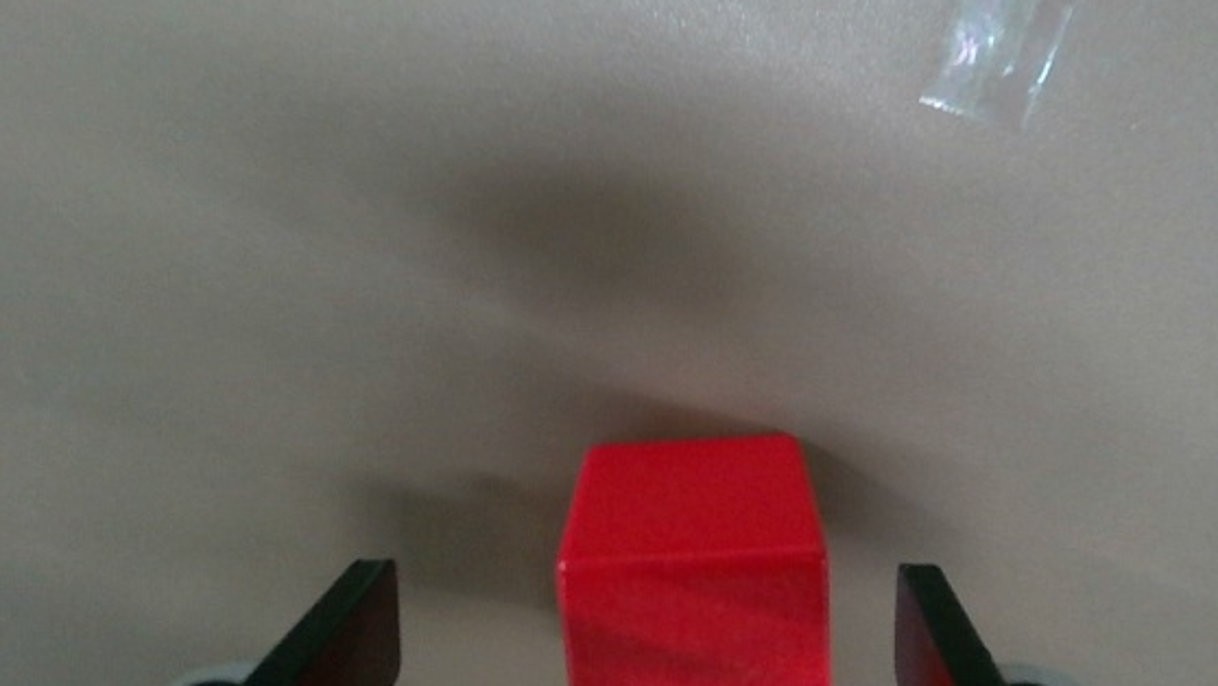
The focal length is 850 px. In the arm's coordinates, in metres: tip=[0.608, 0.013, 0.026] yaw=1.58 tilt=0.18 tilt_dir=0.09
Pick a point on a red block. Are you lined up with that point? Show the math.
Red block: pixel (693, 553)
Where the gripper would land: (650, 583)
Gap right in the picture ≈ 0.008 m
Gap up in the picture ≈ 0.023 m
Picture right, in the arm's axes = (cos(yaw), sin(yaw)) = (cos(1.58), sin(1.58)) = (-0.009, 1.000)
Picture up, in the arm's axes = (-sin(yaw), cos(yaw)) = (-1.000, -0.009)
Move = gap right × picture right + gap up × picture up = 0.008 × (-0.009, 1.000) + 0.023 × (-1.000, -0.009) = (-0.023, 0.008) m
Target = tip + move = (0.608, 0.013) + (-0.023, 0.008) = (0.585, 0.021) m
Length of the move = √((-0.023)² + 0.008²) = 0.024 m
Lined up (within 0.02 m)? 0.024 ≥ 0.02, so no
